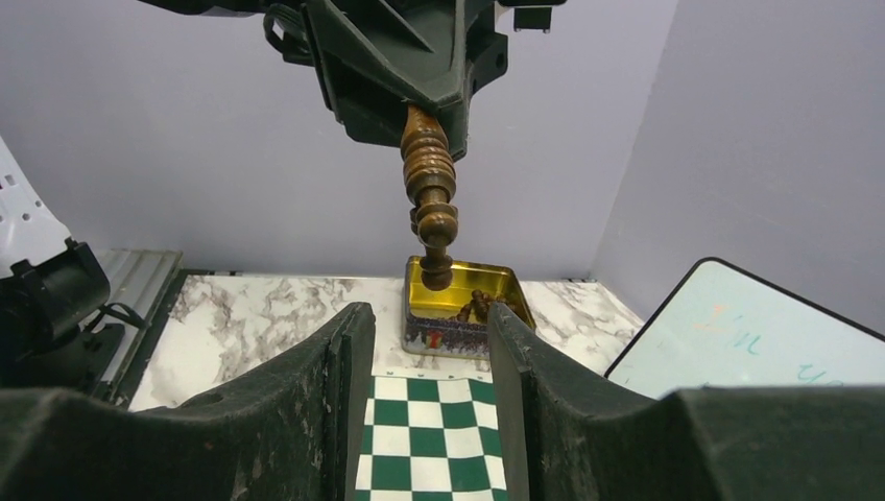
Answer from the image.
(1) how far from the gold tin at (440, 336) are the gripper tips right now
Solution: 17 in
